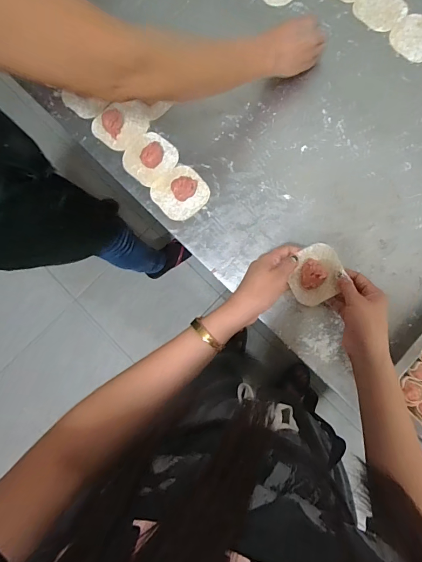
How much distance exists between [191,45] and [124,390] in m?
0.37

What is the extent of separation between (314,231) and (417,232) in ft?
0.51

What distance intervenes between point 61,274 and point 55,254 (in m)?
0.65

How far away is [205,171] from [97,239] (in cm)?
41.3

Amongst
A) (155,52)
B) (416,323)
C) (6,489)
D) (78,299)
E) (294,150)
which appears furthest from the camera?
(78,299)

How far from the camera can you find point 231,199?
523 mm

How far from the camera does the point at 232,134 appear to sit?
532mm

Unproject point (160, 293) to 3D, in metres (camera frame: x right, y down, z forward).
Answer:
(-0.198, 0.038, 1.451)

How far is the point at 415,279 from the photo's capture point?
18.57 inches

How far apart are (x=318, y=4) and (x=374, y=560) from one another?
2.369ft

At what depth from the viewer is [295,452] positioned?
361 millimetres

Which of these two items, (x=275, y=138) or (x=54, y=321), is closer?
(x=275, y=138)

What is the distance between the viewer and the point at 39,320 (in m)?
1.43

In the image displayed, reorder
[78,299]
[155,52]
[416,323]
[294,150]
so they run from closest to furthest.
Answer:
[155,52]
[416,323]
[294,150]
[78,299]

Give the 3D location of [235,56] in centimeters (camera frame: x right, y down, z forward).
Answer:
(3.1, -29.1, 40.8)

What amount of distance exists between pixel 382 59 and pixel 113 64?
450 mm

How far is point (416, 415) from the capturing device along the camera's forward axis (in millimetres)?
433

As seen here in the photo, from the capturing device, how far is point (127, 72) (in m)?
0.33

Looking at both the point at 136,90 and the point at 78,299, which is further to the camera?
the point at 78,299

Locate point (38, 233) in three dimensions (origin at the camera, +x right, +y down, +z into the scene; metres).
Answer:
(-0.316, -0.096, 0.681)

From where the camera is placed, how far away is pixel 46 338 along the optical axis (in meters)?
1.44

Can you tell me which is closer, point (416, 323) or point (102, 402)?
point (102, 402)

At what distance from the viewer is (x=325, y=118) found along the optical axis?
51.0 cm
